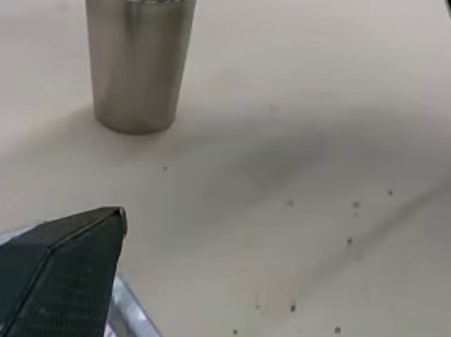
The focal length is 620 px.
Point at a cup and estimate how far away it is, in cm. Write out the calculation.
Location: (137, 22)
Opposite edges: (89, 43), (188, 43)
Apparent size = 188 − 89 = 99 px
Actual size ≈ 5.3 cm
Depth = focal length × actual size / apparent size = 620 × 5.3 / 99 = 33.2 cm
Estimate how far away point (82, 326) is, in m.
0.08
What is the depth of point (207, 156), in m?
0.35
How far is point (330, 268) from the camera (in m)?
0.30
